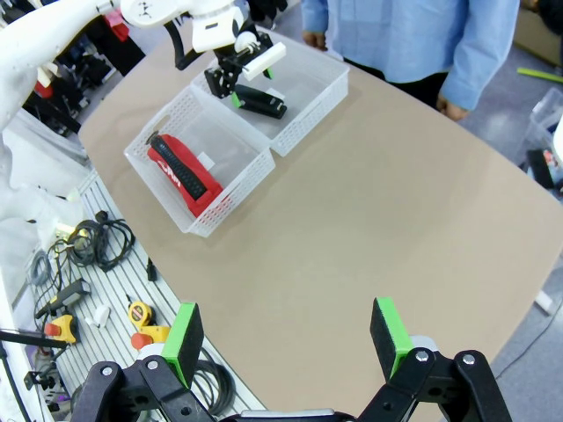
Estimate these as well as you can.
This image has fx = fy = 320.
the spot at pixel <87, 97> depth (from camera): 2598 mm
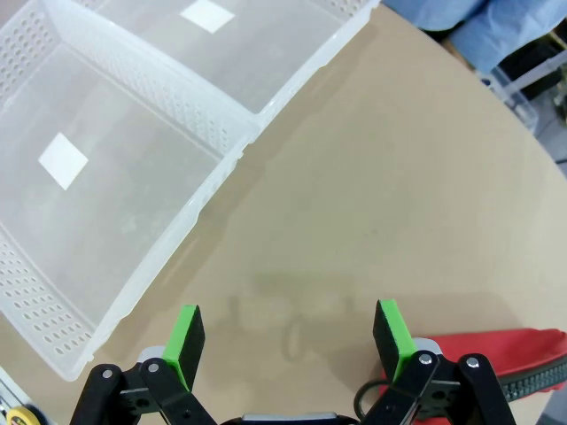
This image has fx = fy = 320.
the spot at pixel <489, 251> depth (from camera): 296 mm
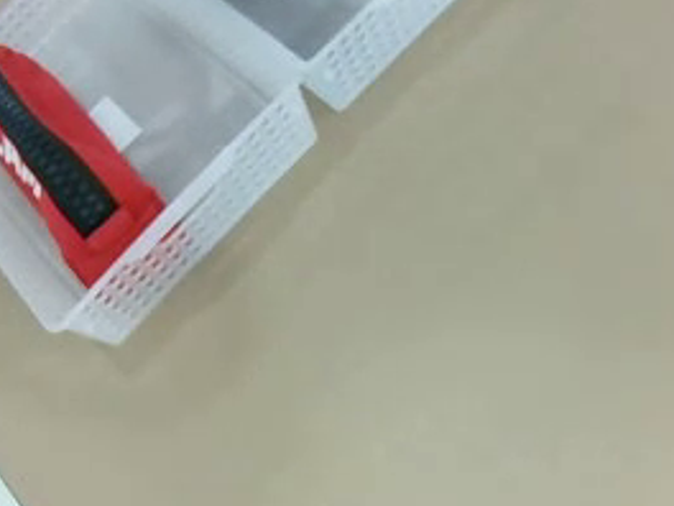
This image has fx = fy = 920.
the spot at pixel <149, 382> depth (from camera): 578 mm
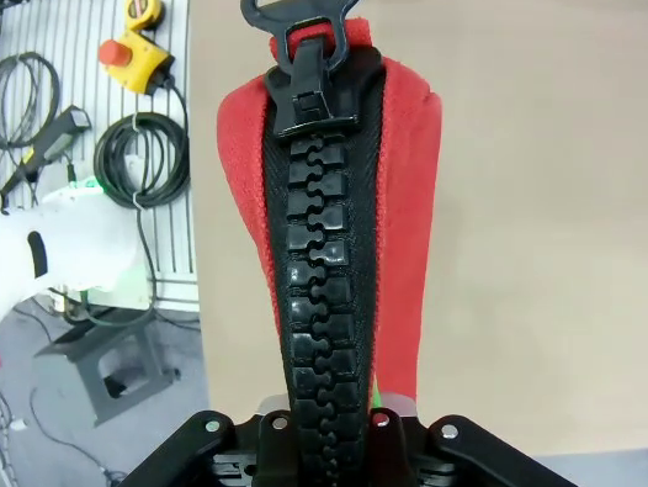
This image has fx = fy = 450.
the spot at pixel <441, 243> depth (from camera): 425 mm
